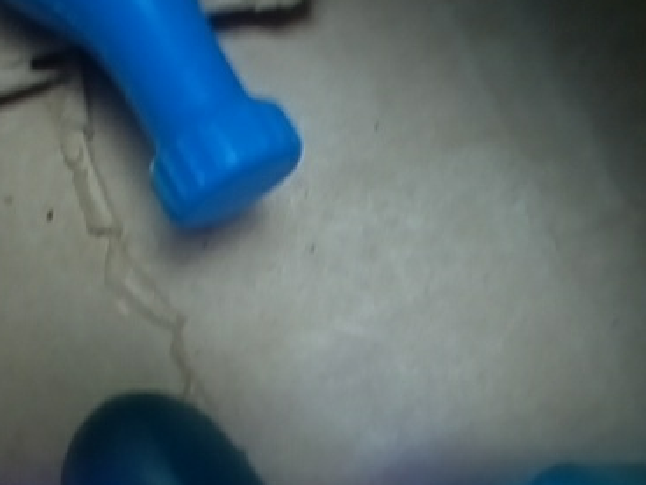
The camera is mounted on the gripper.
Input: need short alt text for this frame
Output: Blue ribbed-end object on a torn beige surface
Input: Checking: how far is pixel (246, 412) from my camera right now in cm? Round it. Spell it out.
Output: Nine centimetres.
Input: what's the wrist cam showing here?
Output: A blurry close-up of a bright blue object with a ribbed, flared end on a beige, cardboard-like surface with a ragged tear or crease, plus a dark rounded shape at the bottom edge.
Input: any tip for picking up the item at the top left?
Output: Grip it across the narrower section just behind the flared end, and close gently since its full shape is out of frame.
Input: depth from camera for pixel (81, 362)
Give it in cm. Round it. Spell it out.
Output: Eight centimetres.
Input: What's the depth of pixel (502, 313) in this frame in cm? Round it. Spell it out.
Output: Nine centimetres.
Input: I want to know how far the point at (123, 6) is from the camera. Give it in cm. Round it. Spell it out.
Output: Seven centimetres.
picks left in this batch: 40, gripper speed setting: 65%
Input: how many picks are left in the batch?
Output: 40 picks
